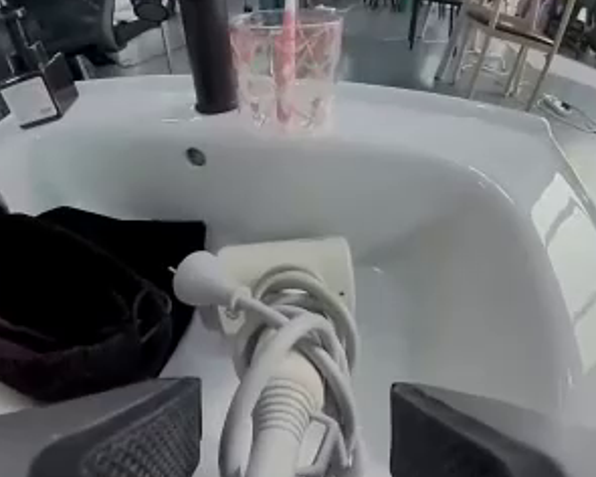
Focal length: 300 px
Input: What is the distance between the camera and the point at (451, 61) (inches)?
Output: approx. 60.9 in
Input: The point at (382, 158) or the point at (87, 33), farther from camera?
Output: the point at (87, 33)
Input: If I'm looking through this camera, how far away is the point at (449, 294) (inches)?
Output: approx. 8.7 in
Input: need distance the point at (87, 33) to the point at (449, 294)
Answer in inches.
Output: approx. 49.9 in
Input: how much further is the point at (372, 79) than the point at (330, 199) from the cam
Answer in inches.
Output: approx. 54.1 in
